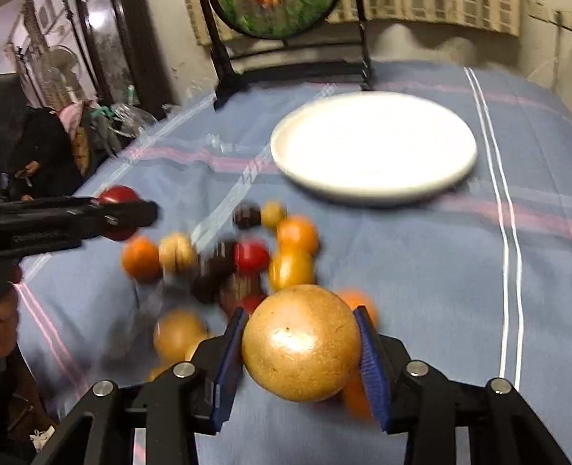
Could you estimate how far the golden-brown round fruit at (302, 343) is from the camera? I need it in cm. About 9.0 centimetres
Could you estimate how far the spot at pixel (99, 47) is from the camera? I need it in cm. About 129.0 centimetres
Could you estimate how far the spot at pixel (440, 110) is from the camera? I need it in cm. About 34.2 centimetres
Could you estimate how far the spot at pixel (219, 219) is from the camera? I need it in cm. About 32.5 centimetres
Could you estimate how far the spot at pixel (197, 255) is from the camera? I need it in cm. About 28.1 centimetres
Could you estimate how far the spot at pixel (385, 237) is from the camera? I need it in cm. About 24.9 centimetres
